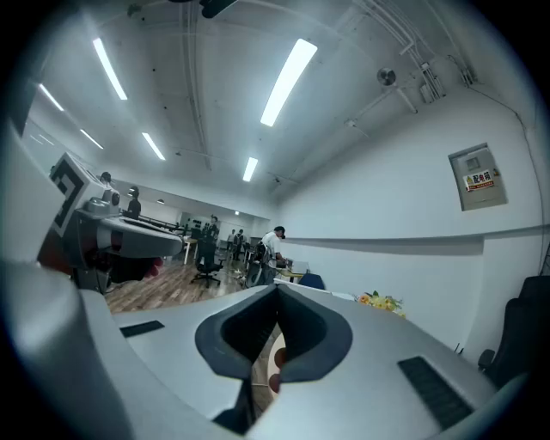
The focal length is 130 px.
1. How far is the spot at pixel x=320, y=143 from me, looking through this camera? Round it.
Its depth is about 2.18 metres.
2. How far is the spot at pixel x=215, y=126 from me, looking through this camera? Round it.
Its depth is about 2.33 metres.
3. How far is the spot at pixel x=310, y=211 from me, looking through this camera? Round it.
Its depth is about 2.82 metres.
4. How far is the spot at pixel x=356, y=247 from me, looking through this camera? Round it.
Its depth is about 1.69 metres.
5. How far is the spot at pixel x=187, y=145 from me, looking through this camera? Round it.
Its depth is about 3.00 metres.
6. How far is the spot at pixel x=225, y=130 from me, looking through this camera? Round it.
Its depth is about 2.41 metres.
